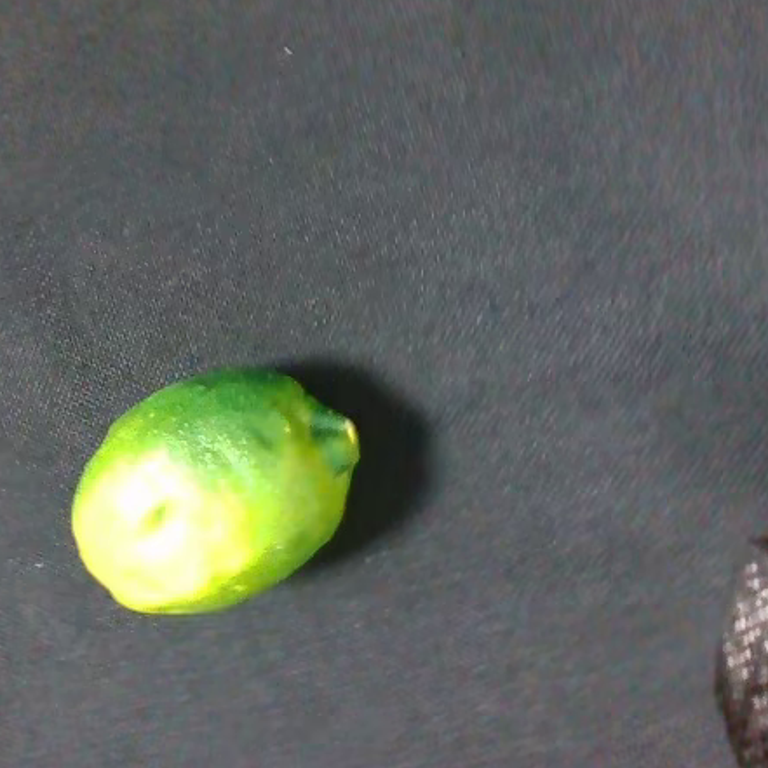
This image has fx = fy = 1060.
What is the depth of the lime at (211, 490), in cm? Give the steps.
Physical span ≈ 8.3 cm
Endpoints: (81, 556), (352, 420)
Apparent span = √((352 - 81)² + (556 - 420)²) = 303 px
Depth = focal length × physical span / apparent span = 1060 × 8.3 / 303 = 29.0 cm
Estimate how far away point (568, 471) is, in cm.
30.9
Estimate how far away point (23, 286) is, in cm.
33.9
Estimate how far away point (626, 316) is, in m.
0.302
